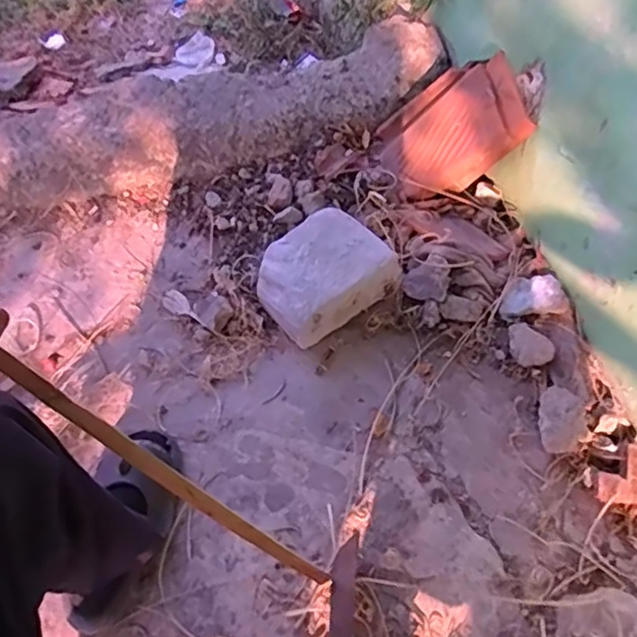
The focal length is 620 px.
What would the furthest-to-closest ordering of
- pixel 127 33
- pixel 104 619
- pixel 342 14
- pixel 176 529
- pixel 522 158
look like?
pixel 127 33 > pixel 342 14 > pixel 522 158 > pixel 176 529 > pixel 104 619

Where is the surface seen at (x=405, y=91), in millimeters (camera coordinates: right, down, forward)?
(199, -522, 1427)

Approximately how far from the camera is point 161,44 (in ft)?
8.05

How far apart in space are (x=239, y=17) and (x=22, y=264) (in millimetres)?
1574

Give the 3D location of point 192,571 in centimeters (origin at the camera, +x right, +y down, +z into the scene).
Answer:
(-18.1, 36.6, 89.8)

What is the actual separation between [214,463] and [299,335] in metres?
0.26

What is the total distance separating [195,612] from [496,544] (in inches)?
17.66

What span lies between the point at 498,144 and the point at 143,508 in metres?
0.90

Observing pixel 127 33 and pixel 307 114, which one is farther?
pixel 127 33

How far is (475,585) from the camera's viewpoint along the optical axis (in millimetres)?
892

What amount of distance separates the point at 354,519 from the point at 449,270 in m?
0.49

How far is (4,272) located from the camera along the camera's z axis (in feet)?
3.97

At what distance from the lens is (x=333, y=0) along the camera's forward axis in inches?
88.12

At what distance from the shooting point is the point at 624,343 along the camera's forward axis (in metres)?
1.02

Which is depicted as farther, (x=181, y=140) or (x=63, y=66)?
(x=63, y=66)

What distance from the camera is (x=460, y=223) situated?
1275 millimetres

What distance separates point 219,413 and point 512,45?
0.88 m

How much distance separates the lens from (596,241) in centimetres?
103.9

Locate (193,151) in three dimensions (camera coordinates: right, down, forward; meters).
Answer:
(-0.271, -0.363, 1.352)

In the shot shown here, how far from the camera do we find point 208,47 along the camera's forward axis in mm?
2421

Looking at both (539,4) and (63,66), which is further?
(63,66)

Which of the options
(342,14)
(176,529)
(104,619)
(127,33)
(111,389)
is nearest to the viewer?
(104,619)

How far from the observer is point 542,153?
3.796 ft
